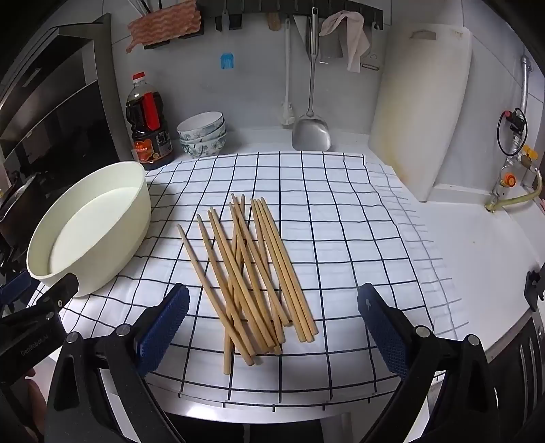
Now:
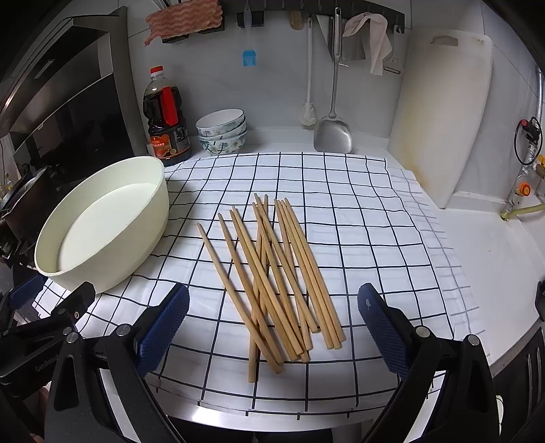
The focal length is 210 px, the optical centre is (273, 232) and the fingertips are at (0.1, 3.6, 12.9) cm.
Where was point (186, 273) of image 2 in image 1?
[167, 272]
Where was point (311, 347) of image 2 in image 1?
[284, 340]
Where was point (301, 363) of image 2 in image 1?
[274, 356]
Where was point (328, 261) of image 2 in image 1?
[301, 256]
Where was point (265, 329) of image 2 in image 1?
[238, 323]
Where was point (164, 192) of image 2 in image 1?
[145, 195]
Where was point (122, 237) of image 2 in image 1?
[107, 239]
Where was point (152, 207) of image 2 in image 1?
[134, 209]
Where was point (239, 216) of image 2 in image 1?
[216, 216]
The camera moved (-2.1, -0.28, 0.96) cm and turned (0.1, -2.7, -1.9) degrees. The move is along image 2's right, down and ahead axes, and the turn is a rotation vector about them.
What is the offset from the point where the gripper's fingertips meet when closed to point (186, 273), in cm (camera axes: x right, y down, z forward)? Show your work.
In image 1: (167, 272)
Lens distortion: too large to triangulate
Depth ≈ 24.6 cm
Right of the camera ≈ -11.0 cm
Down from the camera ≈ 5.1 cm
Offset = (right, down, depth) - fingertips = (-11.0, 5.1, 24.6) - (0.1, 3.6, 12.9) = (-11.1, 1.5, 11.7) cm
Between the fingers? no
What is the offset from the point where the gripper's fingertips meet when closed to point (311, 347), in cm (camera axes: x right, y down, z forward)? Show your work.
In image 1: (284, 340)
Lens distortion: too large to triangulate
Depth ≈ 18.0 cm
Right of the camera ≈ 3.7 cm
Down from the camera ≈ 11.1 cm
Offset = (right, down, depth) - fingertips = (3.7, 11.1, 18.0) - (0.1, 3.6, 12.9) = (3.6, 7.5, 5.1) cm
Between the fingers? no
